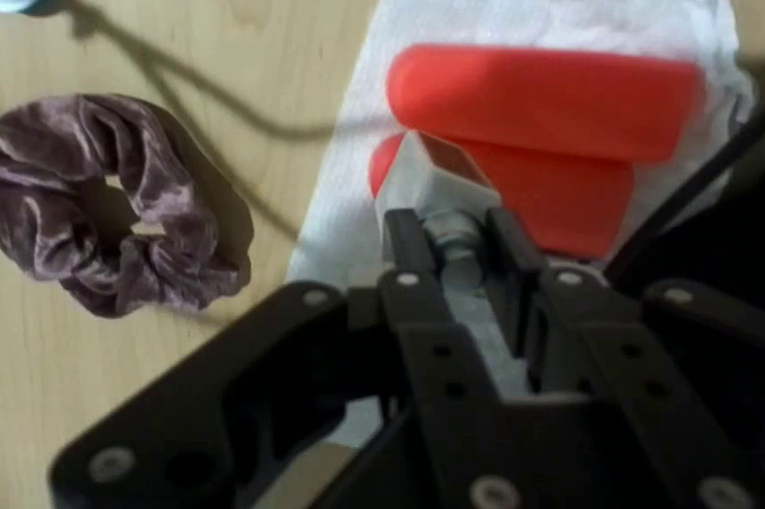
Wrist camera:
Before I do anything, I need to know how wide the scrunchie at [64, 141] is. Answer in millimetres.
About 71 millimetres, judging by the image.

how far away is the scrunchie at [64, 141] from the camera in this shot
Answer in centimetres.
24.4 centimetres or so.

